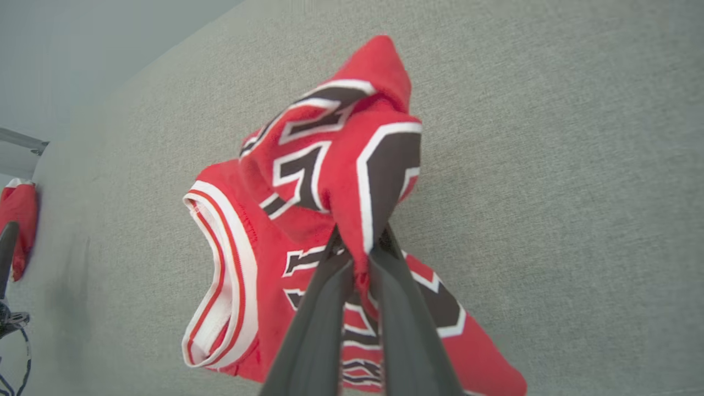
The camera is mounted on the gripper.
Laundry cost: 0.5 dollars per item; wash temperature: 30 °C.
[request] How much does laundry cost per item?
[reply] Laundry costs 0.5 dollars per item.
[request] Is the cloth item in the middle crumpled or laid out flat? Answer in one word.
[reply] Crumpled
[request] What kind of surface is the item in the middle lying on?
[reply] It is lying on a plain grey surface with a woven, fabric-like texture.
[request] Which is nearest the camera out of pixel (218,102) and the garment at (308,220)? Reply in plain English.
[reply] The nearer one is the garment at (308,220).
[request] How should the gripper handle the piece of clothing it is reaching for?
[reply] Pinch a fold of the fabric gently but firmly and lift it slowly so that it doesn't slip or snag.
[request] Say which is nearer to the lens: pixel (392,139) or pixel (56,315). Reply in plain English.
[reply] That would be pixel (392,139).
